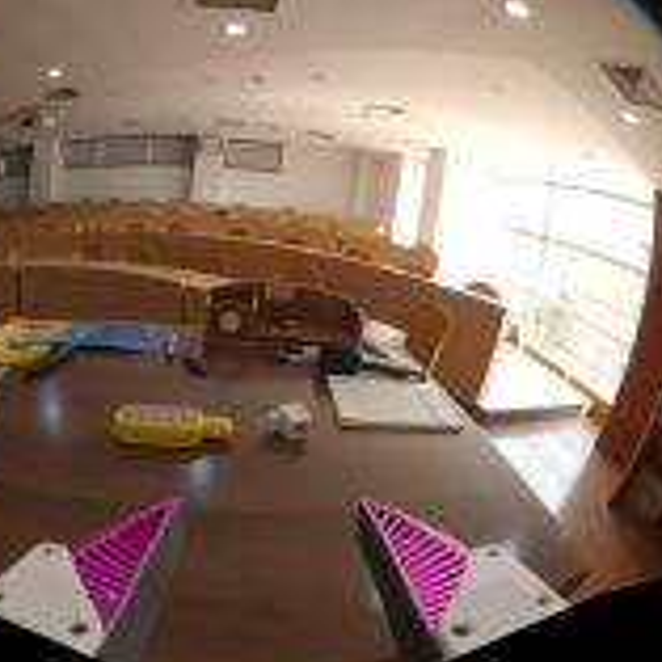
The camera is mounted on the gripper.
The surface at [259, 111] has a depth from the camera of four hundred twelve centimetres.
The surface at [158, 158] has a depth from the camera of six hundred centimetres.
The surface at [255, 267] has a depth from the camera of three hundred eighteen centimetres.
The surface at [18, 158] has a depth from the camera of four hundred eighty-one centimetres.
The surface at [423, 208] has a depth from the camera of five hundred eighty-eight centimetres.
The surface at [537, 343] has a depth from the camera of four hundred fifty-six centimetres.
